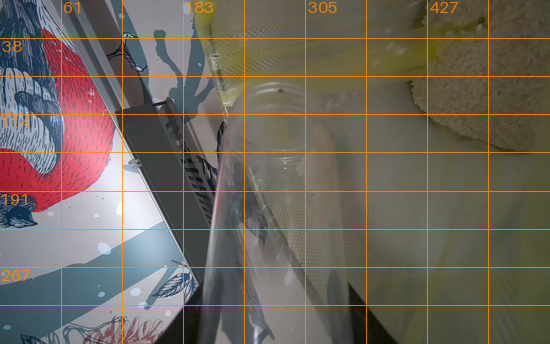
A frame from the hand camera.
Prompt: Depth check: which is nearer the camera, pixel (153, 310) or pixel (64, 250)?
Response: pixel (64, 250)

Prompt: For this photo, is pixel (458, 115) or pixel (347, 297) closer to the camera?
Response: pixel (347, 297)

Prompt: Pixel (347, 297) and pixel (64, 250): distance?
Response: around 48.9 cm

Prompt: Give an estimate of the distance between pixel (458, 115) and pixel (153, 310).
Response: around 61.2 cm

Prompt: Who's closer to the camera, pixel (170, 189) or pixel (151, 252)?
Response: pixel (170, 189)

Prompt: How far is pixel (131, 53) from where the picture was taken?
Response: around 33.7 cm

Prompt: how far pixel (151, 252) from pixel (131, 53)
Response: around 35.3 cm

